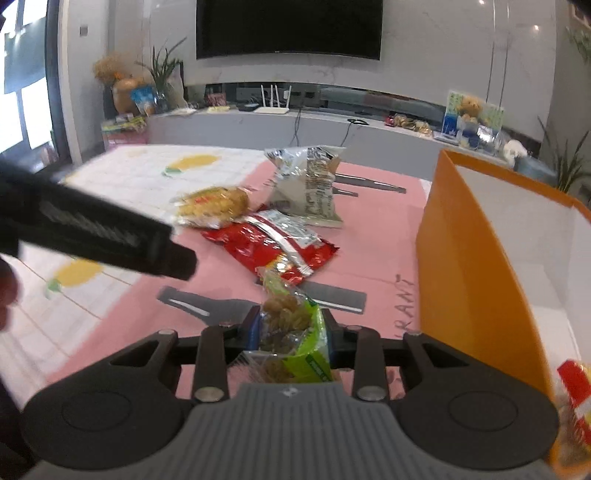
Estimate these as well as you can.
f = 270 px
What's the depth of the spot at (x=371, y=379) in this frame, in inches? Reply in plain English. Somewhere near 2.4 in.
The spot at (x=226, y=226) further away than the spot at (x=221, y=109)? No.
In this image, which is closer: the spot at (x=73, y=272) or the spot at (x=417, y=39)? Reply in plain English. That would be the spot at (x=73, y=272).
